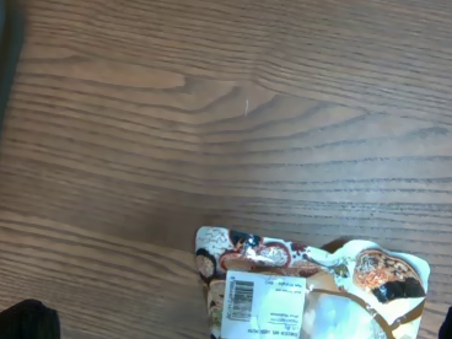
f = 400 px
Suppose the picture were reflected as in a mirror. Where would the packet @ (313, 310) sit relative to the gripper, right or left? left
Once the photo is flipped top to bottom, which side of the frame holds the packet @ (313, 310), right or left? right
